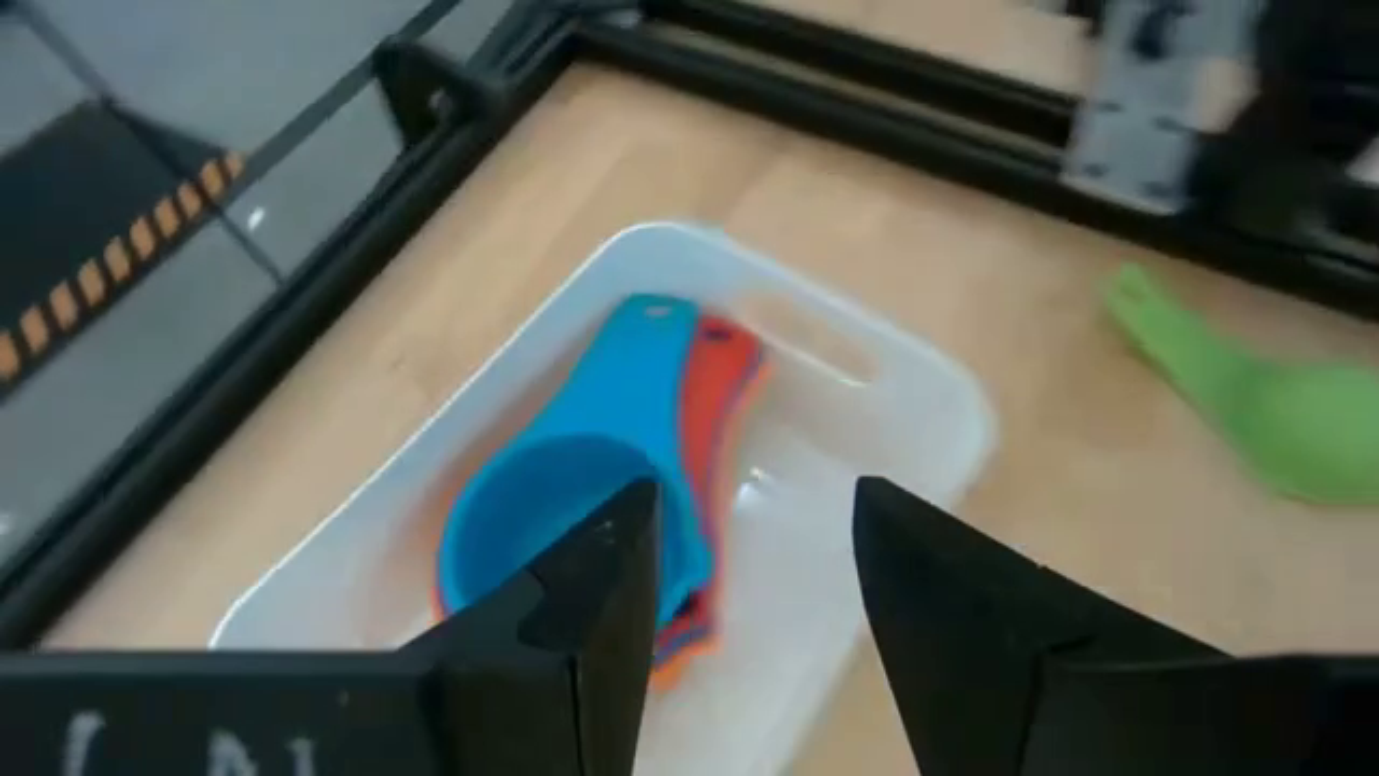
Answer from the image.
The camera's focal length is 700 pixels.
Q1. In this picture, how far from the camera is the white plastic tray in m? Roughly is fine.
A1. approximately 0.25 m

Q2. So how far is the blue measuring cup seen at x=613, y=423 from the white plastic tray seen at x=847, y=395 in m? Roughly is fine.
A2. approximately 0.09 m

